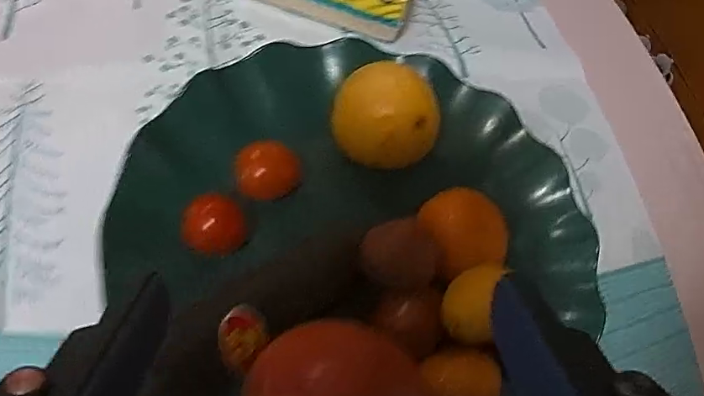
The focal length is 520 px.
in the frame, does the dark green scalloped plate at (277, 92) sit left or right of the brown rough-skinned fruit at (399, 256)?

left

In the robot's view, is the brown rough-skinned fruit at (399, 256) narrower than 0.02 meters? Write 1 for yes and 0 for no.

0

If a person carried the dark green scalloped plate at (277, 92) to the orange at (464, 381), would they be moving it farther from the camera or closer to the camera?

closer

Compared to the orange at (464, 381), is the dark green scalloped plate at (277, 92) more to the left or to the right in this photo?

left

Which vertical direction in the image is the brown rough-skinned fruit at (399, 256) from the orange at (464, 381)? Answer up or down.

up

